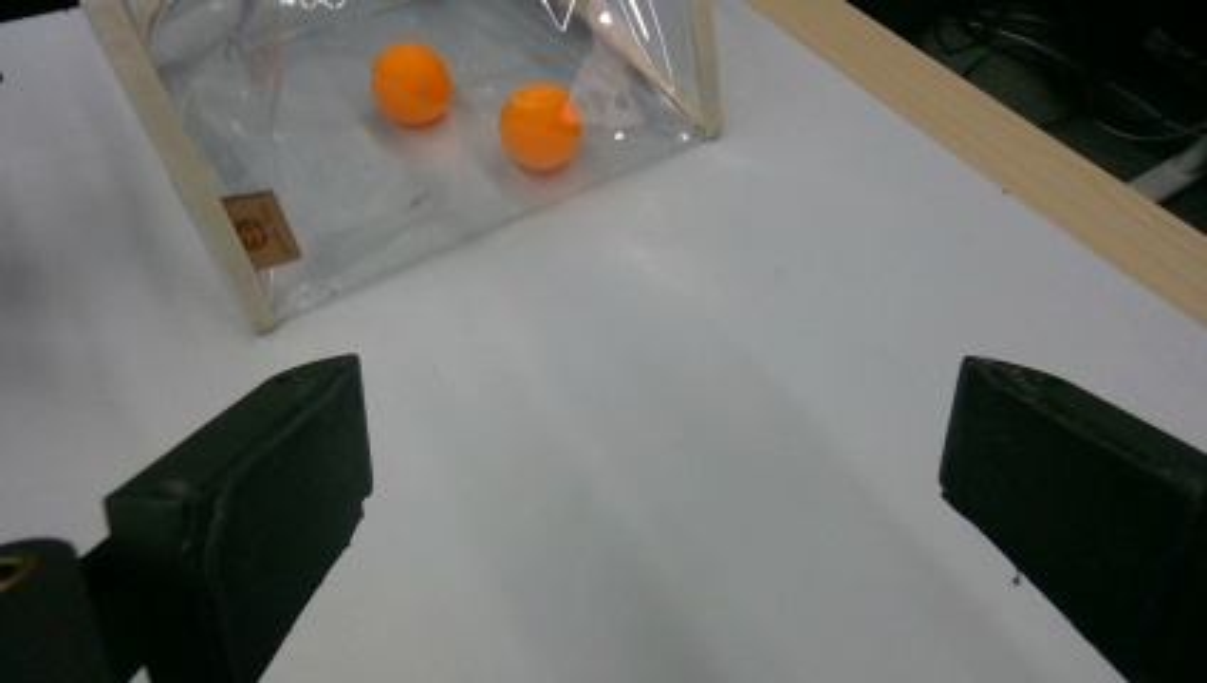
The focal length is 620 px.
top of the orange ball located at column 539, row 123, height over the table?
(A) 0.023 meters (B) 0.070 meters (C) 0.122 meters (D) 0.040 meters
(D)
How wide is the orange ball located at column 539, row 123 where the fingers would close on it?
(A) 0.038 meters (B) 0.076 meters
(A)
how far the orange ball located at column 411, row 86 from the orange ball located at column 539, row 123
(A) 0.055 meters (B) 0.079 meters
(B)
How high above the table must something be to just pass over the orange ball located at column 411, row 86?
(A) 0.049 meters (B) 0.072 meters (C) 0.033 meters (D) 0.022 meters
(C)
